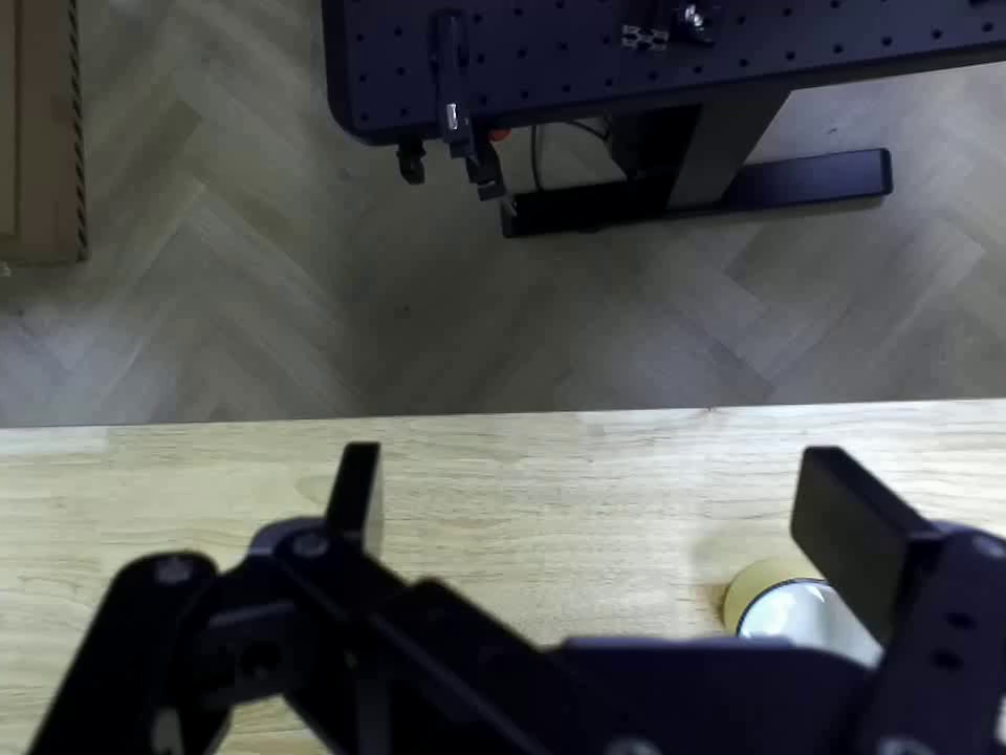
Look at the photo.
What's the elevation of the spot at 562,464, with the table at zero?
0.0 cm.
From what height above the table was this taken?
62.6 cm.
